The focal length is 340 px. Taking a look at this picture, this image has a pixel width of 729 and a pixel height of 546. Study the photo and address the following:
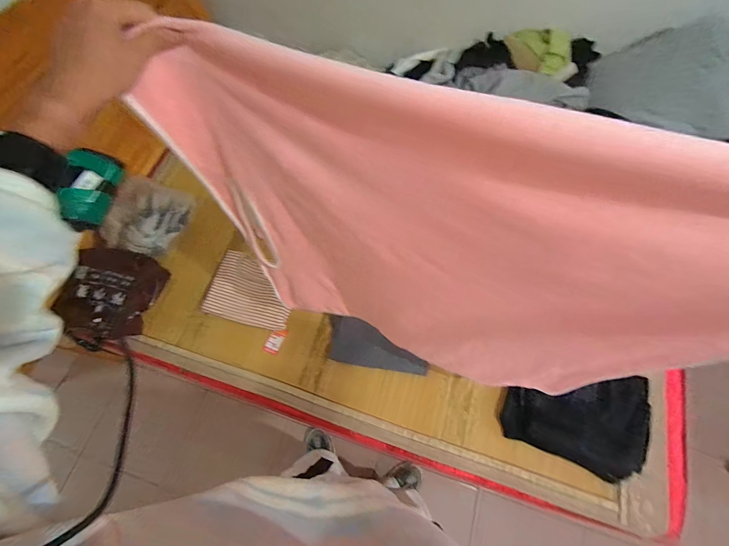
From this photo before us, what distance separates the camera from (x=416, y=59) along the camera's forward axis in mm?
1376

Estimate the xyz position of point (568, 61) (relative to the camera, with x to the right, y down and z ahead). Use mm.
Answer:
(670, -697, 1178)

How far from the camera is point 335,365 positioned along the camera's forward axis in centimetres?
105.9

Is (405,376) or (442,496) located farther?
(442,496)

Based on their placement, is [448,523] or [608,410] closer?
[608,410]

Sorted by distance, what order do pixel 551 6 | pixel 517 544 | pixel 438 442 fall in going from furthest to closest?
pixel 551 6 → pixel 517 544 → pixel 438 442

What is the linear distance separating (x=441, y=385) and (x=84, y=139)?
1.39 metres

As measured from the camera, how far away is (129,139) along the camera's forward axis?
122.4 cm

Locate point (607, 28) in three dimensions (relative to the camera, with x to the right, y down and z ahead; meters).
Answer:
(0.954, -0.962, 1.413)

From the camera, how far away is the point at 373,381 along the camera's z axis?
1.05 m

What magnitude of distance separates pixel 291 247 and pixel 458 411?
693 millimetres

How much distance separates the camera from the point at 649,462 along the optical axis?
0.94 metres

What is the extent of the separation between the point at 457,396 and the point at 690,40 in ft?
4.02

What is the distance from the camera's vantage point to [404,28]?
162.9 centimetres

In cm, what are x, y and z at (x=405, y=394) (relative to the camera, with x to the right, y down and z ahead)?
(11.9, 36.9, 103.9)

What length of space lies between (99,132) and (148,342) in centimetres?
72.8

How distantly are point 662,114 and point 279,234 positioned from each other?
1.24m

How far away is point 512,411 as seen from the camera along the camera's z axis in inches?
39.01

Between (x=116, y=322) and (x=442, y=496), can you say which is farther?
(x=442, y=496)

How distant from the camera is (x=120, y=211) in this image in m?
1.17

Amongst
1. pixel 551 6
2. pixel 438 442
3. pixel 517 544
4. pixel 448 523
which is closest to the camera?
pixel 438 442

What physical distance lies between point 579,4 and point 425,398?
1645 mm

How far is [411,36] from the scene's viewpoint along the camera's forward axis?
1.65 metres
